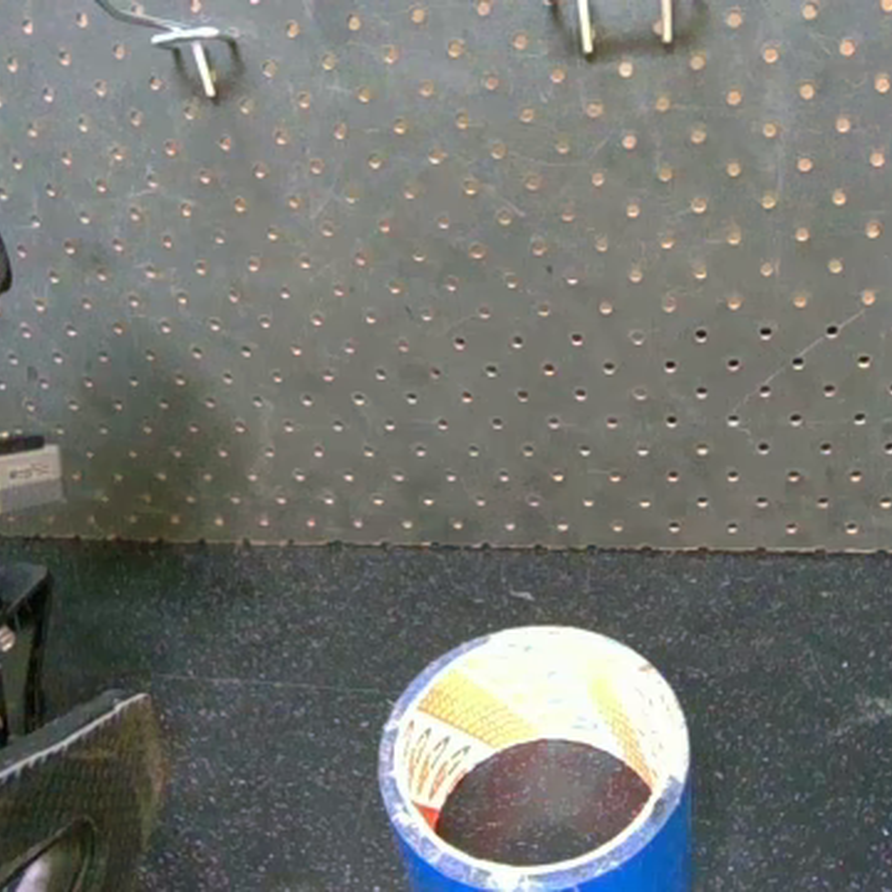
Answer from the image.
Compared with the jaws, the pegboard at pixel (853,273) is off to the right.
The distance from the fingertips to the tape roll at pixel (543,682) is 17.8 centimeters.
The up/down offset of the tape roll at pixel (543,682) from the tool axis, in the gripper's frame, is 12.2 centimeters down.
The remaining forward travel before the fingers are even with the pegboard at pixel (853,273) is 23.1 centimeters.
